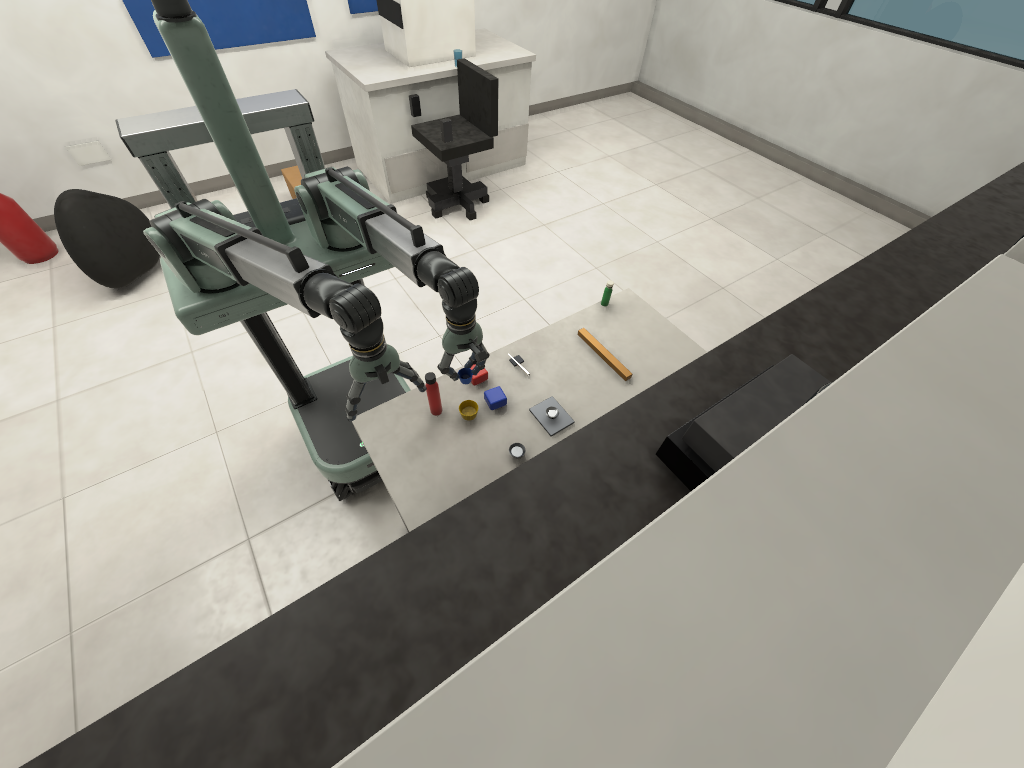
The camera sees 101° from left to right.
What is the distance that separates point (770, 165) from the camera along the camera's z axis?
3.913 metres

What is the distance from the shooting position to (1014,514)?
0.257 metres

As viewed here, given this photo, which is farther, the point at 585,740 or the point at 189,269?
the point at 189,269

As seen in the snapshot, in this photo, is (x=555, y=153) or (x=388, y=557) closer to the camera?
(x=388, y=557)

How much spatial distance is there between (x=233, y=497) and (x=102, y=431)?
2.609 feet

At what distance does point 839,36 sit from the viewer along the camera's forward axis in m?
3.273

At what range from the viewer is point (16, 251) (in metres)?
2.606

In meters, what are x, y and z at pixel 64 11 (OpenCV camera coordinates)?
(-2.469, -2.055, 2.328)

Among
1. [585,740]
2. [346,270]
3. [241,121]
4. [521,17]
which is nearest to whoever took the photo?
[585,740]

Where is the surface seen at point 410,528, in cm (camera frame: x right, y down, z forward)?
(-22.6, 32.2, 93.9)

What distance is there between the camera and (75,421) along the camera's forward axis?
2.023 metres

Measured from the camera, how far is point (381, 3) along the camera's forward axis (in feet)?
9.042

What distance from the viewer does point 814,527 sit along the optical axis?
24.7 centimetres

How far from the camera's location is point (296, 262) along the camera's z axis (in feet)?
2.259

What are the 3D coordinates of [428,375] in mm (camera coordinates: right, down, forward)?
(-200, -20, 1009)

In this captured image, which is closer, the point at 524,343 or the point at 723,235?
the point at 524,343

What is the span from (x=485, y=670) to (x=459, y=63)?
11.284 ft

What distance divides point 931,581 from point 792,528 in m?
0.072

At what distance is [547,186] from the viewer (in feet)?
11.567

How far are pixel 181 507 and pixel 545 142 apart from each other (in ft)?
13.086

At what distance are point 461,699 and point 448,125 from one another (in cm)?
299.1

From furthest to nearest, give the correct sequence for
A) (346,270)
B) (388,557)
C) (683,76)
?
1. (683,76)
2. (346,270)
3. (388,557)

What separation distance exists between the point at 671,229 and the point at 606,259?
68.1cm
